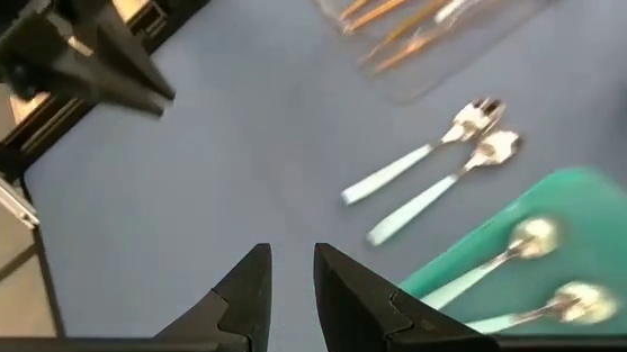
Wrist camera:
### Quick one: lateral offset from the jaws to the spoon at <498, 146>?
19.0cm right

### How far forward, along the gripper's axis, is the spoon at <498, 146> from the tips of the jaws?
~21.3cm

